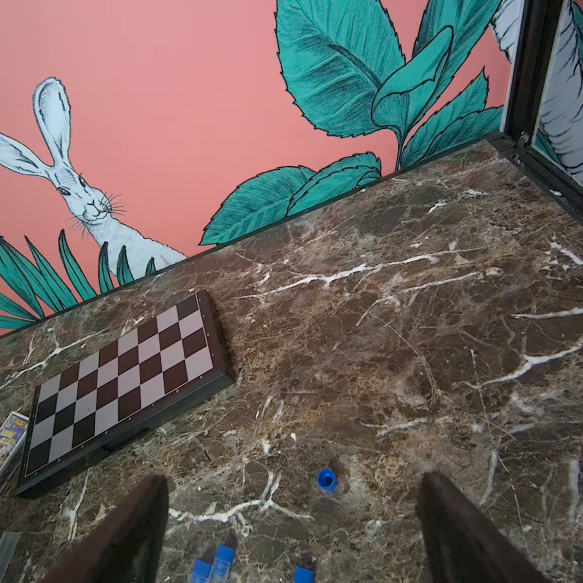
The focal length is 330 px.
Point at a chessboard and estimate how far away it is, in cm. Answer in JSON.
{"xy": [162, 369], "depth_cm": 40.8}
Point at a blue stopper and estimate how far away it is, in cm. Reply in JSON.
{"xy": [327, 478], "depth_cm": 29.6}
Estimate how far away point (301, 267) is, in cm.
46.7
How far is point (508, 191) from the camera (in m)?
0.42
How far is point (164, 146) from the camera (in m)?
0.47
